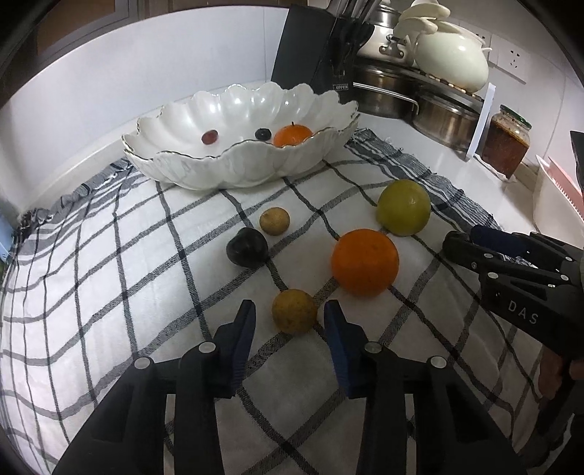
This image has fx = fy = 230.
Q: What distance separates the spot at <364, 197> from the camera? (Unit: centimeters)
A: Approximately 21.0 cm
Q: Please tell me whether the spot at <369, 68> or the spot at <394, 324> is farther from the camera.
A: The spot at <369, 68>
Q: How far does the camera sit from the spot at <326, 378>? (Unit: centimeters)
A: Approximately 11.1 cm
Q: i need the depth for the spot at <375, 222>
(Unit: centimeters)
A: Approximately 18.8 cm
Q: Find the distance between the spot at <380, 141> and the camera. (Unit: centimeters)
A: Approximately 30.0 cm
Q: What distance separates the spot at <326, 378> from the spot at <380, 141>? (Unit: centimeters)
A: Approximately 32.9 cm
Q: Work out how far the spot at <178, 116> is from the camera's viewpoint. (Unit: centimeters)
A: Approximately 27.1 cm
